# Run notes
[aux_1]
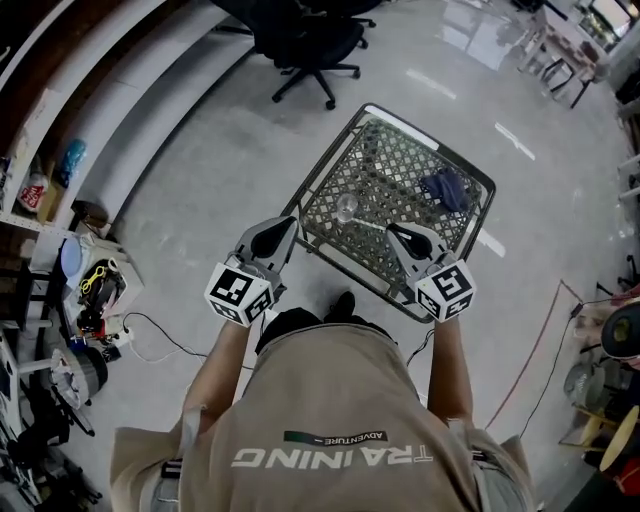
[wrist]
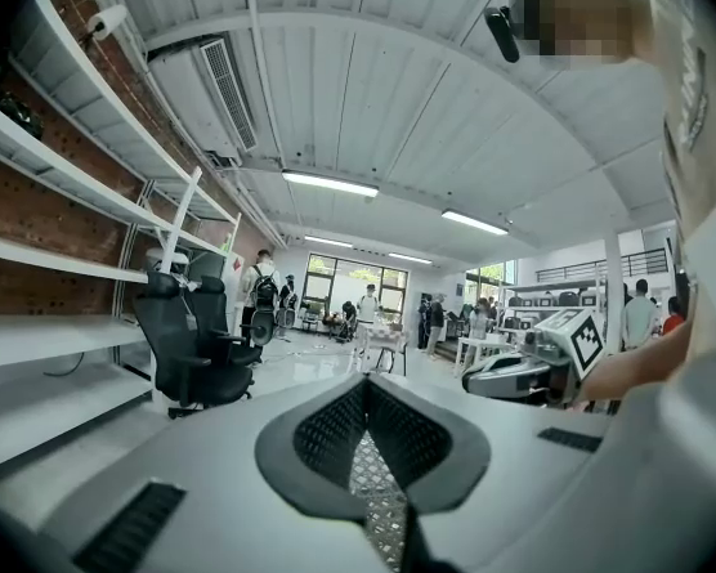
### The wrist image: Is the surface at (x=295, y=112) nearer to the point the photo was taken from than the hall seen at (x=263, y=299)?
Yes.

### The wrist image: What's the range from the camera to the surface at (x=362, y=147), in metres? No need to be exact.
It's about 2.0 metres away.

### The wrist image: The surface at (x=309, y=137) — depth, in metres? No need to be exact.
1.9 metres or so.

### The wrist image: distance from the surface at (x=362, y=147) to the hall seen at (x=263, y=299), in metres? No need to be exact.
Straight line: 2.4 metres.

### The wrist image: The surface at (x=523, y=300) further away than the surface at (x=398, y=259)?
No.

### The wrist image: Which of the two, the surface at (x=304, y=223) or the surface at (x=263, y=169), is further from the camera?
the surface at (x=304, y=223)

